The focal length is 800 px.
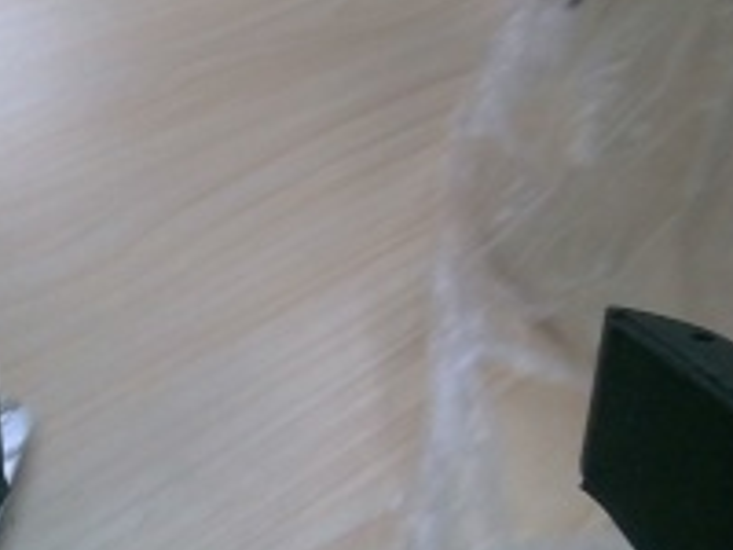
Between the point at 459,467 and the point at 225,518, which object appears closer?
the point at 225,518

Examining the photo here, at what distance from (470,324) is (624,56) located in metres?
0.085

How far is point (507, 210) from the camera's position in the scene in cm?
21.8

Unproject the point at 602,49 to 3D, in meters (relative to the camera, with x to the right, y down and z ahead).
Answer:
(0.052, -0.051, 0.194)

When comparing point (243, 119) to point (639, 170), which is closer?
point (639, 170)

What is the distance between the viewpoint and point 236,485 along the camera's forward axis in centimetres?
19.1

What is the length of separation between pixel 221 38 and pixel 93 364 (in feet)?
0.500

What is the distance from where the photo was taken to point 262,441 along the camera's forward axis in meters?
0.201

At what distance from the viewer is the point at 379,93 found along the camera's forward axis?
303mm

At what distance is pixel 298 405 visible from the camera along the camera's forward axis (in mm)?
210

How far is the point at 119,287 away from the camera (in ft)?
0.712

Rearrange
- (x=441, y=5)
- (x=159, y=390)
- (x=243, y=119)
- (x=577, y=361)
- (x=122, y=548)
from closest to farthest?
1. (x=122, y=548)
2. (x=159, y=390)
3. (x=577, y=361)
4. (x=243, y=119)
5. (x=441, y=5)

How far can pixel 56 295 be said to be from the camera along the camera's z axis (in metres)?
0.209

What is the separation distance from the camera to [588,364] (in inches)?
9.28

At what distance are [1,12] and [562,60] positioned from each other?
199mm

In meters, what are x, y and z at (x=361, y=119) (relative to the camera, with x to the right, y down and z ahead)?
(-0.003, -0.055, 0.291)

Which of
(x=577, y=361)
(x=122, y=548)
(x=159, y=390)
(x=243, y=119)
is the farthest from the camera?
(x=243, y=119)

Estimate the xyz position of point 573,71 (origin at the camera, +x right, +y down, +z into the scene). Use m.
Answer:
(0.047, -0.048, 0.201)

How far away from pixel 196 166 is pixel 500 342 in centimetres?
10.9

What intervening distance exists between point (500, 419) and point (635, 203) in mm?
69

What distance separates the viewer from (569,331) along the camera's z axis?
0.228 m

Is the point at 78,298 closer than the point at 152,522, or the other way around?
the point at 152,522

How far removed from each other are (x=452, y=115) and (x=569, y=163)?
0.382ft
